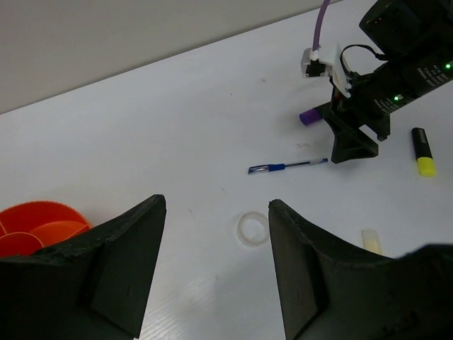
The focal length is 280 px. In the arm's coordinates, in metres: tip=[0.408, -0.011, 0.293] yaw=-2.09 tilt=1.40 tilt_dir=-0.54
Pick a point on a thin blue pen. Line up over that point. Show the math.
Thin blue pen: at (267, 168)
Where the gripper would land: (206, 281)
Gap right in the image ≈ 0.098 m
Gap up in the image ≈ 0.185 m
Image right, in the arm's axes = (cos(yaw), sin(yaw)) = (cos(-2.09), sin(-2.09)) = (-0.496, -0.868)
Image up, in the arm's axes = (-sin(yaw), cos(yaw)) = (0.868, -0.496)
Move = gap right · image right + gap up · image up = 0.098 · (-0.496, -0.868) + 0.185 · (0.868, -0.496) = (0.112, -0.177) m
Goal = tip + move = (0.408, -0.011) + (0.112, -0.177) = (0.520, -0.188) m
Distance to move = √(0.112² + (-0.177)²) = 0.209 m
Lined up to begin with (within 0.02 m)? 0.209 ≥ 0.02, so no
